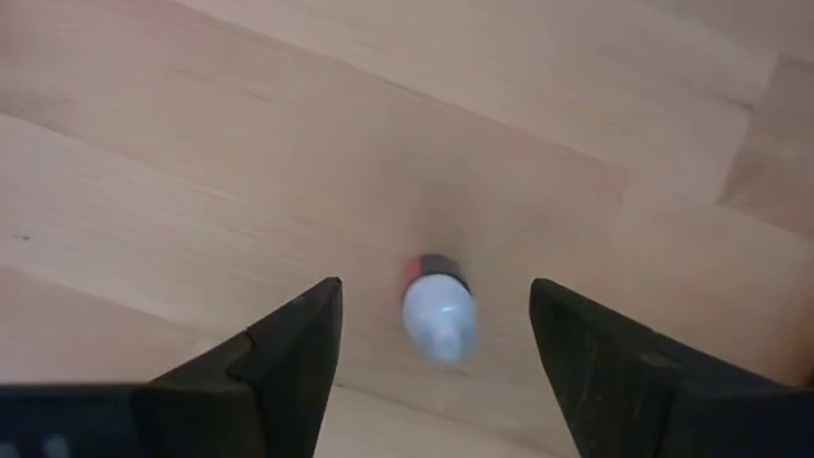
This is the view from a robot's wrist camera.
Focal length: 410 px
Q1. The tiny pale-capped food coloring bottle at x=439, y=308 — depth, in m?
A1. 0.11 m.

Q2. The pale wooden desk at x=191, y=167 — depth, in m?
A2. 0.12 m.

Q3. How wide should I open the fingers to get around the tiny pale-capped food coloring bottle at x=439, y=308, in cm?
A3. 2 cm.

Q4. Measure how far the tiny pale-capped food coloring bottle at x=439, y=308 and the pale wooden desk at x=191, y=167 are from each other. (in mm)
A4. 85 mm.

